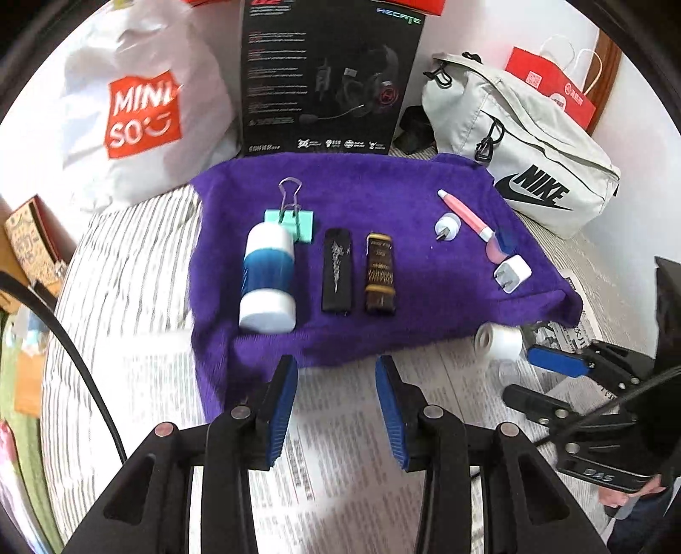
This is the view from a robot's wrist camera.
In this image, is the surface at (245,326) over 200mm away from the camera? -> no
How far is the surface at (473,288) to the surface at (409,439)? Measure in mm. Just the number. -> 191
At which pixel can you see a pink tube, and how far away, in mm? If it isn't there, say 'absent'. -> (466,211), 267mm
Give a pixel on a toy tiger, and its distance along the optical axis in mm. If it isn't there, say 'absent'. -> absent
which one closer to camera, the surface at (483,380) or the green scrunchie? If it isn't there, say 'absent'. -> absent
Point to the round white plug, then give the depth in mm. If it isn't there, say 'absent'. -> (447,226), 234mm
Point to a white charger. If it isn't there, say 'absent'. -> (512,272)
